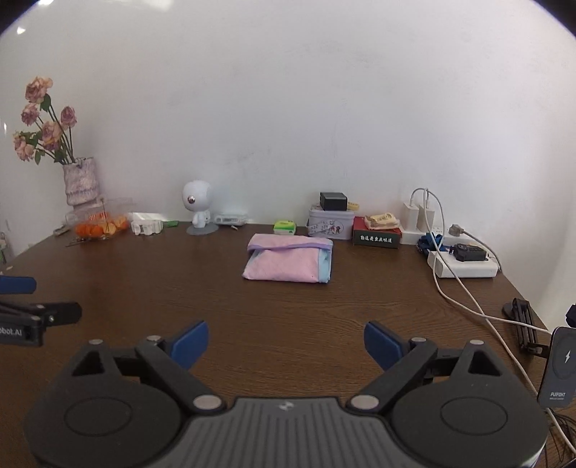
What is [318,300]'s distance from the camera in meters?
0.400

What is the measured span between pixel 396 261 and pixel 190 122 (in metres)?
0.629

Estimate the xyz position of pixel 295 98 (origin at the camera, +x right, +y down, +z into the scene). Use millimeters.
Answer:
(20, -390, 562)

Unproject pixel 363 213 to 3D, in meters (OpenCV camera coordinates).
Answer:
(0.193, -0.120, 0.651)

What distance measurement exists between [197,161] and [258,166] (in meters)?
0.178

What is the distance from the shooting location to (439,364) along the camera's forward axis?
7.8 cm

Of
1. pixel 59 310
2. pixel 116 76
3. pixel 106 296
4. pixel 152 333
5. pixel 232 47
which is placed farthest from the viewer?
pixel 116 76

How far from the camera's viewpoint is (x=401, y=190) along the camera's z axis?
23.82 inches

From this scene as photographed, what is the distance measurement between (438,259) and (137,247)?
2.192ft

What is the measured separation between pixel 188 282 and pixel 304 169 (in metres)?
0.389

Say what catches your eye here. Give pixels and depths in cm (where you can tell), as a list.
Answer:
- folded pink garment (290, 262): 45.6 cm
- phone stand (523, 336)
- brown table (288, 306): 38.6 cm

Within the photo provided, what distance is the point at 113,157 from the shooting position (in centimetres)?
72.1

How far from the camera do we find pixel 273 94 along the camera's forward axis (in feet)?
1.859

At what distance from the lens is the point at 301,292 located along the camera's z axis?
16.42 inches

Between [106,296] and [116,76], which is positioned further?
[116,76]

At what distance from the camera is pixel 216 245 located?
23.03 inches

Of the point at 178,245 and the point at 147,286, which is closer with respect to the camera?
the point at 147,286

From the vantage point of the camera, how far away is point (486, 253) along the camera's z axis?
442mm
